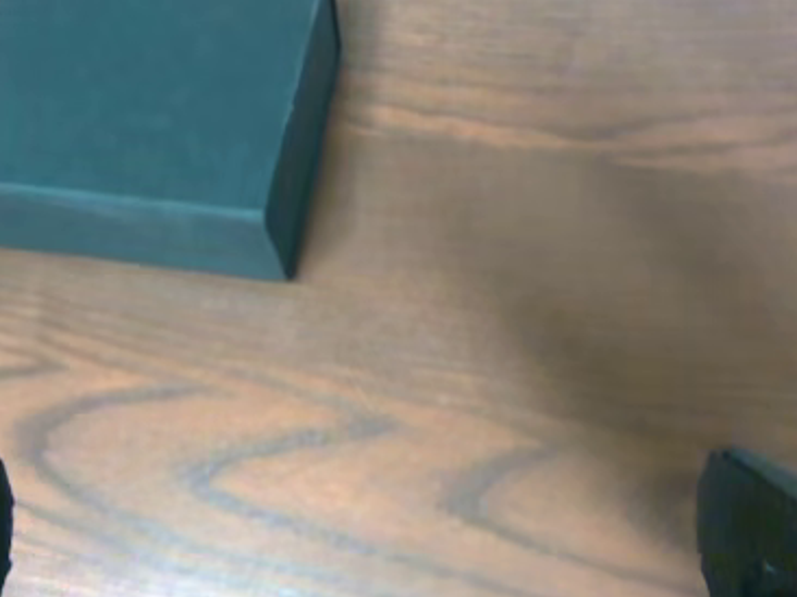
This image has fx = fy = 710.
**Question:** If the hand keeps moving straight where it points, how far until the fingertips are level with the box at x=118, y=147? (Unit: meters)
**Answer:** About 0.279 meters.

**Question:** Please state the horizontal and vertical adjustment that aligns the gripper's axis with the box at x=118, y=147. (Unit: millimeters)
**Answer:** Left 117 millimeters, down 34 millimeters.

